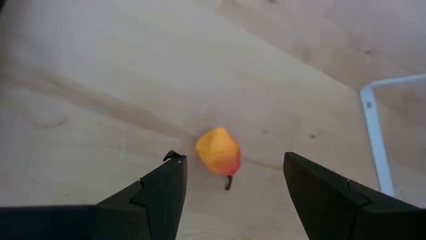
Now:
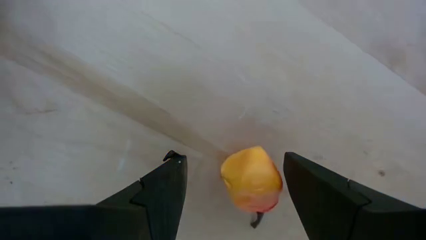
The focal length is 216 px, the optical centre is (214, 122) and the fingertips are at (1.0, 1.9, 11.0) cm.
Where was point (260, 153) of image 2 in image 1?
[223, 132]
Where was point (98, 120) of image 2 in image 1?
[99, 126]
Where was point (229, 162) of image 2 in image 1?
[201, 141]
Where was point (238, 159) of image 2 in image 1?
[207, 138]
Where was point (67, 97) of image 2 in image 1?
[74, 111]
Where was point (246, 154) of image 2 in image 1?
[213, 134]
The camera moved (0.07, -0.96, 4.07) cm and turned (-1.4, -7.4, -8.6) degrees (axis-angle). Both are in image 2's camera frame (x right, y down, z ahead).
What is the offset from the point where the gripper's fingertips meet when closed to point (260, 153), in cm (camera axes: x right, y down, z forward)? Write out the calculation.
Match in image 1: (223, 132)
Lens distortion: small
With the camera's turn undone = (223, 132) rotated by (1.4, 7.4, 8.6) degrees = (250, 130)
Shift in y = 130 - 153 = -23 px
Pixels from centre = 130 - 122 = 8 px
Depth = (focal length · move down - pixels from centre · move ahead) / shift = (216 · (-0.96) - 8 · 4.07) / (-23) = (-207.36 - 32.56) / (-23) = -239.92 / (-23) = 10.4 cm
Right of the camera = (x - centre x) · depth / focal length = (260 - 214) · 10.4 / 216 = 2.2 cm
Down from the camera = (y - centre y) · depth / focal length = (153 - 122) · 10.4 / 216 = 1.5 cm
Offset = (right, down, depth) - fingertips = (2.2, 1.5, 10.4) - (1.0, 1.9, 11.0) = (1.2, -0.4, -0.6) cm
Between the fingers? yes
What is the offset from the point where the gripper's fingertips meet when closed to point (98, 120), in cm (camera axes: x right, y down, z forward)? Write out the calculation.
Match in image 1: (99, 126)
Lens distortion: small
With the camera's turn undone = (99, 126) rotated by (1.4, 7.4, 8.6) degrees = (134, 106)
Shift in x = 134 - 98 = 36 px
Pixels from centre = 134 - 214 = -80 px
Depth = (focal length · move right - pixels from centre · move ahead) / shift = (216 · 0.07 - (-80) · 4.07) / 36 = (15.12 - (-325.6)) / 36 = 340.72 / 36 = 9.5 cm
Right of the camera = (x - centre x) · depth / focal length = (98 - 214) · 9.5 / 216 = -5.1 cm
Down from the camera = (y - centre y) · depth / focal length = (120 - 122) · 9.5 / 216 = -0.1 cm
Offset = (right, down, depth) - fingertips = (-5.1, -0.1, 9.5) - (1.0, 1.9, 11.0) = (-6.1, -2.0, -1.5) cm
Between the fingers? no
